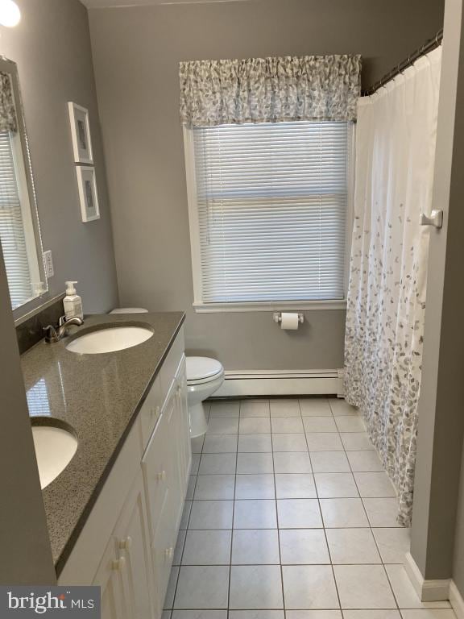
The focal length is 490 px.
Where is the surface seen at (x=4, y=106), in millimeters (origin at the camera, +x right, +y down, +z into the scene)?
(-880, -783, 1876)

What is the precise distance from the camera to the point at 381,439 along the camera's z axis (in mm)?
2539

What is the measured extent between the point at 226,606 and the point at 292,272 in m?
2.02

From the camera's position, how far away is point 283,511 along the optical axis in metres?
2.31

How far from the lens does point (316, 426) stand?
3.07 m

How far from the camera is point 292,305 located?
3277 millimetres

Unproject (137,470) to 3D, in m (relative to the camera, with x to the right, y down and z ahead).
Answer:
(-0.28, 0.48, 1.44)

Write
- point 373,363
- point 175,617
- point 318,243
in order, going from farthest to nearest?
point 318,243 > point 373,363 > point 175,617

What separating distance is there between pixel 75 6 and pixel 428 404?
270cm

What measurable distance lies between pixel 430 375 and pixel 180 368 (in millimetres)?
1126

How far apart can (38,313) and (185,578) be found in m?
1.24

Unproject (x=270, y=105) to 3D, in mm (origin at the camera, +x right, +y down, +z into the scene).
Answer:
(230, -1223, 2918)

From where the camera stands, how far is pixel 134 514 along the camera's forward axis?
139 cm

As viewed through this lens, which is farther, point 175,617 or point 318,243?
point 318,243

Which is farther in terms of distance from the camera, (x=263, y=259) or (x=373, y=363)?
(x=263, y=259)

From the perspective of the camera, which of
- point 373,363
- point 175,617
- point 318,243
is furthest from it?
point 318,243

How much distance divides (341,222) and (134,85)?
1.55 meters

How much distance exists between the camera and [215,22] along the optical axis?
2.86 meters

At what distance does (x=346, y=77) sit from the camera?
2846 mm

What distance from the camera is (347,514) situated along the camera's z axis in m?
2.26

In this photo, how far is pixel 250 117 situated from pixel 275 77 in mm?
260

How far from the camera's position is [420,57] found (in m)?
1.92

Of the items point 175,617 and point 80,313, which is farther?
point 80,313
